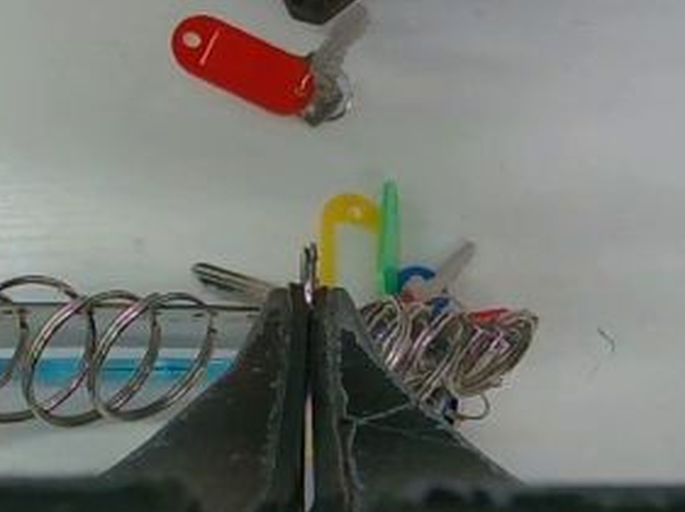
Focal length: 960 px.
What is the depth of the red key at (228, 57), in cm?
30.7
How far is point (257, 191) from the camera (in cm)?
29.6
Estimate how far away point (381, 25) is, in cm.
33.3
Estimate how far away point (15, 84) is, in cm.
28.1
